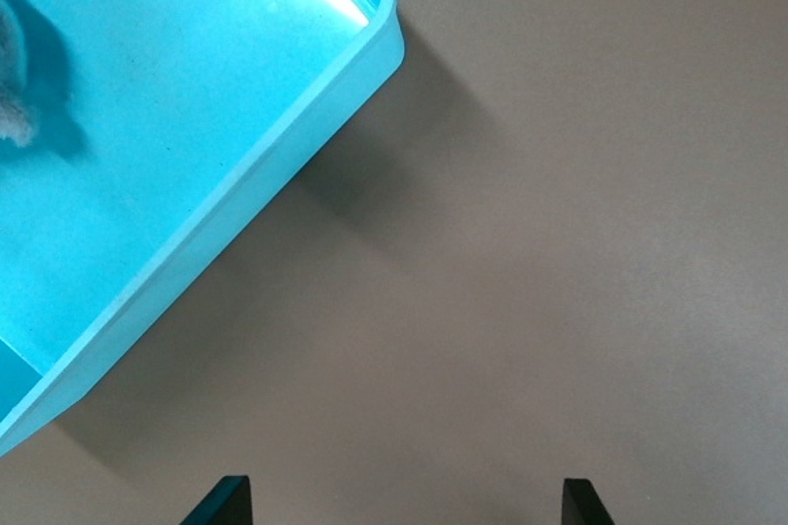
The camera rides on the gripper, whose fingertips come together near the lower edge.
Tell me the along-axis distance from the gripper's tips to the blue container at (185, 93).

12.1 centimeters

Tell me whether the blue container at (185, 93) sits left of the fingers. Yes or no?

yes

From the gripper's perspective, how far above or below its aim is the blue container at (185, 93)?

16.4 centimeters up

